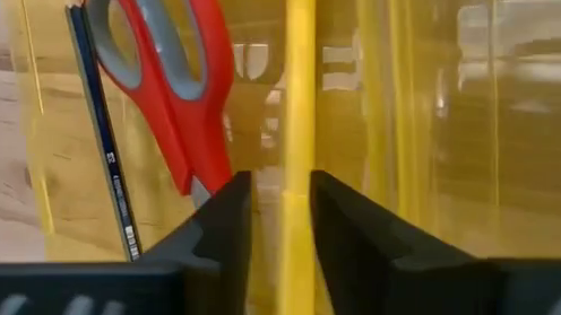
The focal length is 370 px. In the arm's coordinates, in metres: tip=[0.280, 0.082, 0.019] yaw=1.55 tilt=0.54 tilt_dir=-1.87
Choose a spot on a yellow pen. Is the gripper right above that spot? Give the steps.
Yellow pen: pixel (294, 122)
Going straight down, the gripper lands at: (296, 176)
Offset right in the picture ~ -0.002 m
Offset up in the picture ~ 0.017 m
Picture right, in the arm's axes = (cos(yaw), sin(yaw)) = (cos(1.55), sin(1.55)) = (0.021, 1.000)
Picture up, in the arm's axes = (-sin(yaw), cos(yaw)) = (-1.000, 0.021)
Move = offset right * picture right + offset up * picture up = -0.002 * (0.021, 1.000) + 0.017 * (-1.000, 0.021) = (-0.017, -0.002) m
New position = tip + move = (0.280, 0.082) + (-0.017, -0.002) = (0.263, 0.080) m
Distance to move = sqrt((-0.017)**2 + (-0.002)**2) = 0.017 m
Lined up (within 0.02 m)? 0.017 < 0.02, so yes
